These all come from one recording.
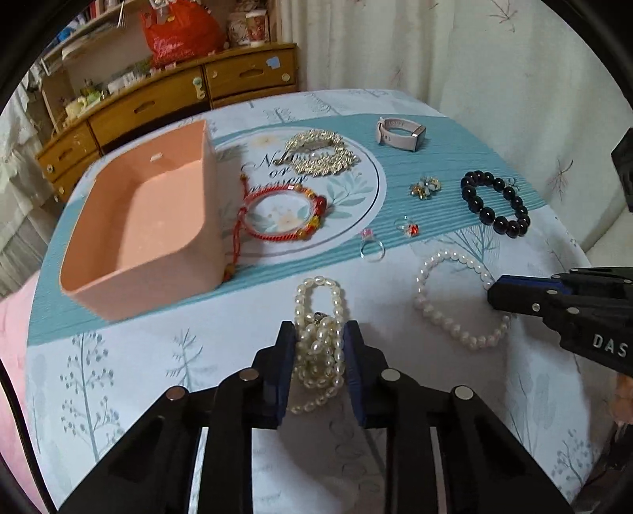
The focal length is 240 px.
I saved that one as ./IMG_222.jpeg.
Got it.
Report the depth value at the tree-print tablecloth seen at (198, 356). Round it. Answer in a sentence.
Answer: The camera is separated from the tree-print tablecloth seen at (198, 356) by 5 in.
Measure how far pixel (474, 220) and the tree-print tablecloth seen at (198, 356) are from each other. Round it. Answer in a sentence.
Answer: A string stretched from pixel (474, 220) to the tree-print tablecloth seen at (198, 356) would measure 9 in.
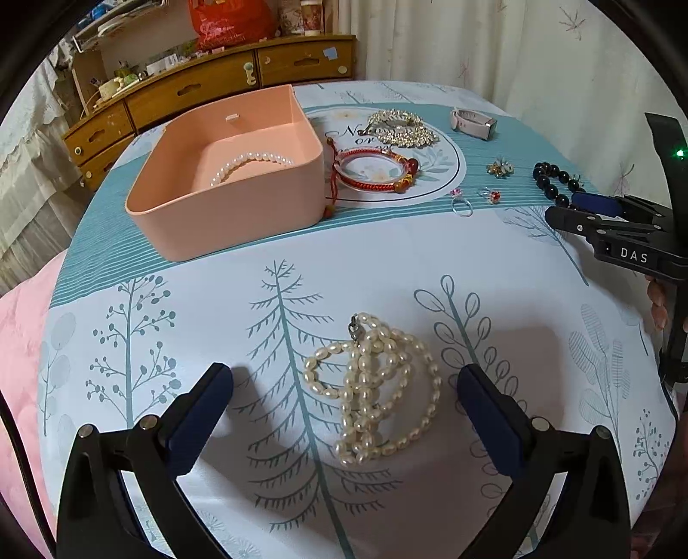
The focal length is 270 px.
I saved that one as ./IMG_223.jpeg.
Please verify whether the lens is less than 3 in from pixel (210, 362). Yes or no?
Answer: no
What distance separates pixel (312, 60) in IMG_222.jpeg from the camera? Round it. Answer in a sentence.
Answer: The camera's distance to pixel (312, 60) in IMG_222.jpeg comes out to 23 in.
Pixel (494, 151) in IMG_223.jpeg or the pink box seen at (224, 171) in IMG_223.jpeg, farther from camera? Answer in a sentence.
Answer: When pixel (494, 151) in IMG_223.jpeg and the pink box seen at (224, 171) in IMG_223.jpeg are compared by camera distance, the farther is pixel (494, 151) in IMG_223.jpeg.
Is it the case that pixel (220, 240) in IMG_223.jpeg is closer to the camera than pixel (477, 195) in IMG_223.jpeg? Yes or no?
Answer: yes
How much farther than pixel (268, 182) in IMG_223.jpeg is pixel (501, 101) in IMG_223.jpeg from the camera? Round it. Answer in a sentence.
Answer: Pixel (501, 101) in IMG_223.jpeg sits deeper in the scene than pixel (268, 182) in IMG_223.jpeg, by 9 in.
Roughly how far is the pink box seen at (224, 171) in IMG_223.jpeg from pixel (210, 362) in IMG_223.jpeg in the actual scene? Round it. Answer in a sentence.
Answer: The actual distance between the pink box seen at (224, 171) in IMG_223.jpeg and pixel (210, 362) in IMG_223.jpeg is close to 6 in.
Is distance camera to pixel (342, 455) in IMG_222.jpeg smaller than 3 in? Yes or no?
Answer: no
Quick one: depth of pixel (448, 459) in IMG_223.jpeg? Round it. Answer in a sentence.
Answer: The camera is separated from pixel (448, 459) in IMG_223.jpeg by 4 in.
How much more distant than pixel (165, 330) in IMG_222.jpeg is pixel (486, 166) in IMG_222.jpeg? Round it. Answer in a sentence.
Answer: The range offset of pixel (486, 166) in IMG_222.jpeg beyond pixel (165, 330) in IMG_222.jpeg is 4 in.
